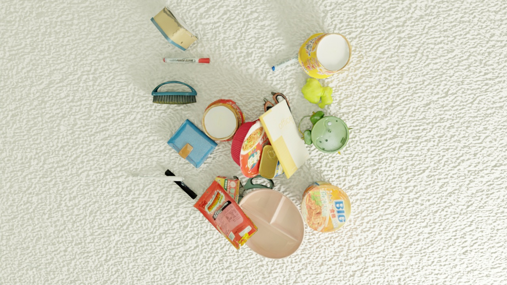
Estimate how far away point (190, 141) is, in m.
1.150
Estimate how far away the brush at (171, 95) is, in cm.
114.1
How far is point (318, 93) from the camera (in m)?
1.118
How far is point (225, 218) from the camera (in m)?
1.101
